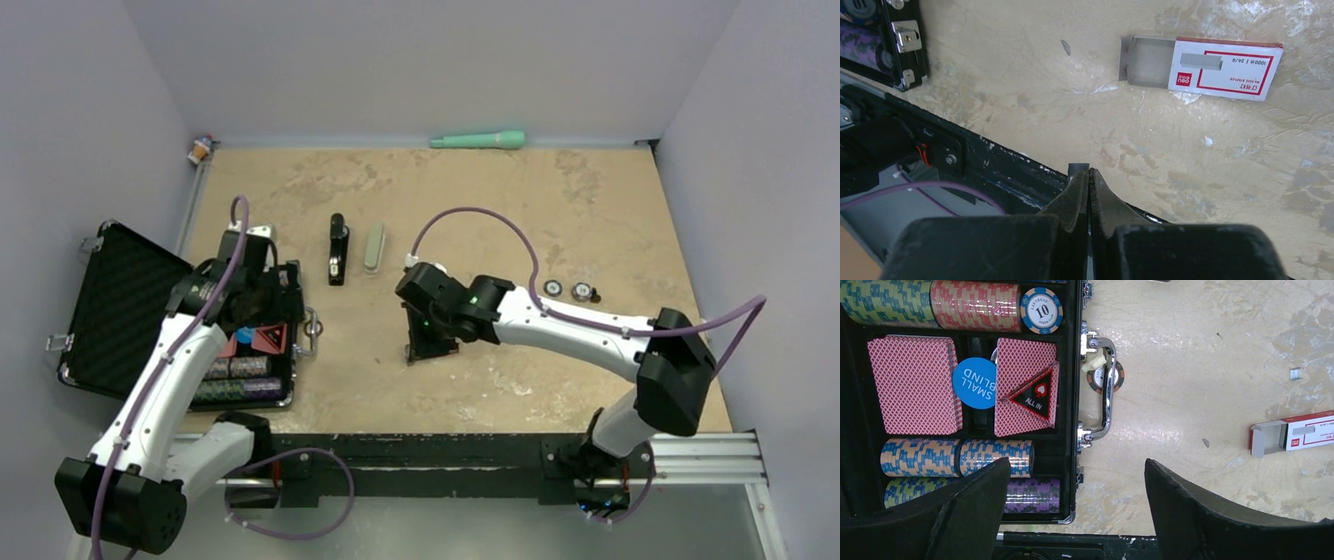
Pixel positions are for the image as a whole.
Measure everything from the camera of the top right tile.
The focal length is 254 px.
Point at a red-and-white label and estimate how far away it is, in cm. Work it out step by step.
Pixel: (1201, 67)
Endpoints: (1222, 95), (1228, 41)
Apparent span = sqrt((1228 - 1222)^2 + (95 - 41)^2) = 54 px
Physical span ≈ 3.7 cm
Distance = focal length * physical span / apparent span = 254 * 3.7 / 54 = 17.4 cm
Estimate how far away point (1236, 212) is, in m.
0.247
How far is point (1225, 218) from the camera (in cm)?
25.4
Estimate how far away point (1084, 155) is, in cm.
27.6
